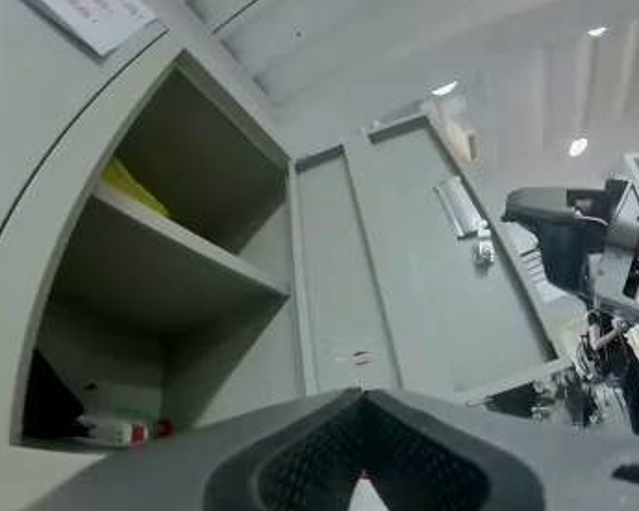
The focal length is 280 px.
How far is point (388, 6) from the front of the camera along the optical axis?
40.66 inches

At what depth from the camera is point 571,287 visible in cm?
22.6

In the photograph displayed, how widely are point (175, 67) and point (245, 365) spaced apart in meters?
0.434

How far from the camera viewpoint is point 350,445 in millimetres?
94

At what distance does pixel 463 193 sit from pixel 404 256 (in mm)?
120

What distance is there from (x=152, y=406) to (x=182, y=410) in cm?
8.6

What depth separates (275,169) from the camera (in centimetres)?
49.1

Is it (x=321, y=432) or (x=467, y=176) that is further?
(x=467, y=176)

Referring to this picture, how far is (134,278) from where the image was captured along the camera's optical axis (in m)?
0.324

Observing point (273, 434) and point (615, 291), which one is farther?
point (615, 291)

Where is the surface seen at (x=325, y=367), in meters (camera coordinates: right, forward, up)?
(0.004, 0.297, -0.124)

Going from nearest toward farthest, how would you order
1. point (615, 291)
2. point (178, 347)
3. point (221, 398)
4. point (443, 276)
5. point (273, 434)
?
point (273, 434), point (615, 291), point (443, 276), point (221, 398), point (178, 347)

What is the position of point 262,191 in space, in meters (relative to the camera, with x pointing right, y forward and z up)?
(-0.110, 0.527, 0.121)

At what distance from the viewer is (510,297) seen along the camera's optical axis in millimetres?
250

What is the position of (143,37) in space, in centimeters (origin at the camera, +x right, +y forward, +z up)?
(-20.2, 24.2, 23.6)

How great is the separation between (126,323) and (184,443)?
0.525m

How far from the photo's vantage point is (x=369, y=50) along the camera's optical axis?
1.225 metres

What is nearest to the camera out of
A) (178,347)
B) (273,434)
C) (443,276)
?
(273,434)

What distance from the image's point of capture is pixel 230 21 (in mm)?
1062

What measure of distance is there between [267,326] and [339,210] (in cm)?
20.3

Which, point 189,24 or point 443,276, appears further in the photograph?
point 189,24

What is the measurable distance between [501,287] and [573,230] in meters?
0.099

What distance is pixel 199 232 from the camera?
59.9 cm
